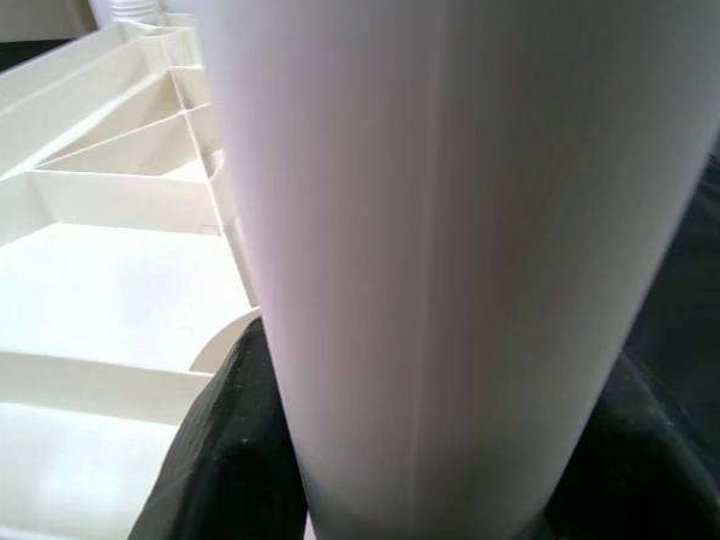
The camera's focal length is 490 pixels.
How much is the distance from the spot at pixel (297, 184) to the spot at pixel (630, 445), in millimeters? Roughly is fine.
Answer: 48
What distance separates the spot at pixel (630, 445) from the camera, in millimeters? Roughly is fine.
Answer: 56
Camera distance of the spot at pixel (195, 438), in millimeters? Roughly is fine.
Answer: 58
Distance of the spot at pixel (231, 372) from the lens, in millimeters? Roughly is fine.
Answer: 65
